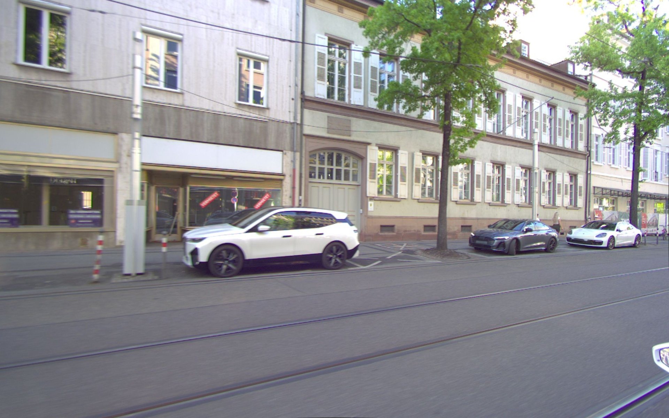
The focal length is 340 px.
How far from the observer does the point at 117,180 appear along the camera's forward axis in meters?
11.6

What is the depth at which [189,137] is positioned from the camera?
12.6 metres

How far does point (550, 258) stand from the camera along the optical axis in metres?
12.4

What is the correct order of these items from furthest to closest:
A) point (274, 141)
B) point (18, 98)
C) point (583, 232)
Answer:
point (583, 232) → point (274, 141) → point (18, 98)

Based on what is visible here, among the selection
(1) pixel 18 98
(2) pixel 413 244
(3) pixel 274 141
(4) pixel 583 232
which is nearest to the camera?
(1) pixel 18 98

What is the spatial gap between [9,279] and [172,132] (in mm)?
6596

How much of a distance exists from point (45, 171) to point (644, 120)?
102 ft

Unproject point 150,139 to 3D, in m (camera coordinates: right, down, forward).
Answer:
(-6.56, -2.44, 12.08)

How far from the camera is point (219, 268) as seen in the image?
8158 millimetres

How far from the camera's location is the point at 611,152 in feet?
96.3

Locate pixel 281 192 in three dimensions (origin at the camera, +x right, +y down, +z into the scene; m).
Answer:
(-2.34, -0.76, 14.47)

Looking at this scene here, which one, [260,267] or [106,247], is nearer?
[260,267]

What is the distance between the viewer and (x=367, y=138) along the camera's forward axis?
54.8 ft

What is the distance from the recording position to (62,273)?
7.81 metres

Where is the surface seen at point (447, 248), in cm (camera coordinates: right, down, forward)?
(427, 136, 1321)

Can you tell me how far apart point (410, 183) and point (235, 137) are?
9.16 m

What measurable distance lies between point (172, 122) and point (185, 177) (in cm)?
241

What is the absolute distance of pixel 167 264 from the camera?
9.23 metres

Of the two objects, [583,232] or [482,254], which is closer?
[482,254]

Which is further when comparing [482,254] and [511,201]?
[511,201]

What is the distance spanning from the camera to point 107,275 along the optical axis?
25.4 ft

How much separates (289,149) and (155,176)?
17.9 feet

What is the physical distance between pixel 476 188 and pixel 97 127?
736 inches
